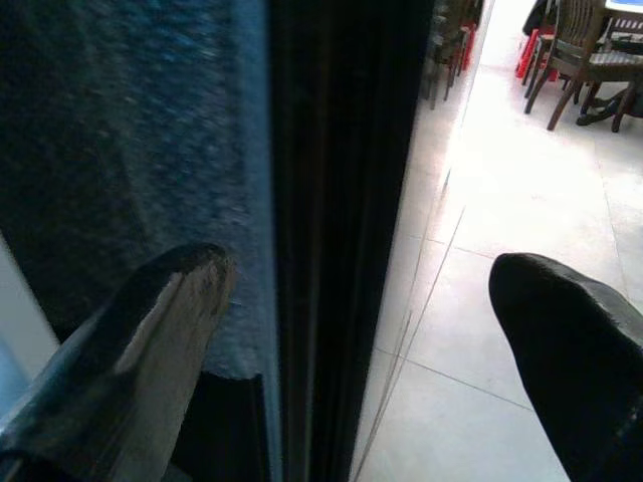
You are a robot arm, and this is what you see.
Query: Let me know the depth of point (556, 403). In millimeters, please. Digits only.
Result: 75
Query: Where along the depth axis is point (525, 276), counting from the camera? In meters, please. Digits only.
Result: 0.088
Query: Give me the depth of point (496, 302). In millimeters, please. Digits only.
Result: 100
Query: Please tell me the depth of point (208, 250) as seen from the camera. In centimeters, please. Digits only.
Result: 8.9
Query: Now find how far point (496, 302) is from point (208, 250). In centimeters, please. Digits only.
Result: 7.0
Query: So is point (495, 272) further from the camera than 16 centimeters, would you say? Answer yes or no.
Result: No
